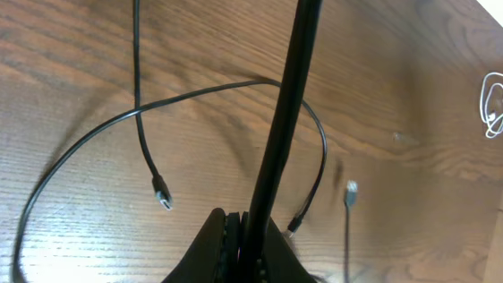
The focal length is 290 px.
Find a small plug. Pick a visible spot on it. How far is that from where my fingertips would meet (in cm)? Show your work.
Where the fingertips would meet: pixel (237, 225), depth: about 9.5 cm
Small plug: pixel (159, 184), depth: about 28.3 cm
Ahead = object depth - fingertip depth = 28.3 - 9.5 = 18.8 cm
Right of the fingertips: about -7.7 cm
Down from the fingertips: about 2.7 cm
Distance = sqrt(ahead^2 + right^2 + down^2) = sqrt(18.8^2 + (-7.7)^2 + 2.7^2) = 20.5 cm
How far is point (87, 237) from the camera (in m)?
0.254
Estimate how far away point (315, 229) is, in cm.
40.3
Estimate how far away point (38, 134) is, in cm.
22.8
